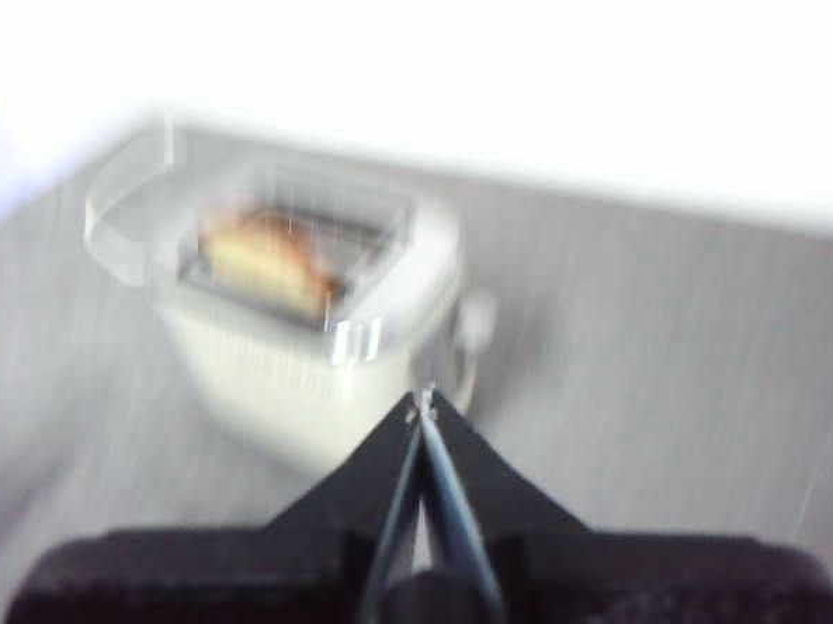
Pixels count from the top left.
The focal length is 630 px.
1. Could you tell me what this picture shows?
A blurry view past a dark gripper shows a cream-white toaster with a slice of bread in one slot, standing on a grey surface.
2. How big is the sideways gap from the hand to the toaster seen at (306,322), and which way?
Should be 8.0 centimetres to the left.
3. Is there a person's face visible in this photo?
No, there isn't.
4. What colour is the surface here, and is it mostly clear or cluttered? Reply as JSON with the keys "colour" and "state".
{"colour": "grey", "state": "mostly clear"}
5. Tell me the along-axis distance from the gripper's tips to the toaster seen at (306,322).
I'd say 29.4 centimetres.
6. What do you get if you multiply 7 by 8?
Multiplying 7 by 8 gives 56.
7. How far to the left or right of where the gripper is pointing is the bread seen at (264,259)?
Estimate: 11.5 centimetres to the left.
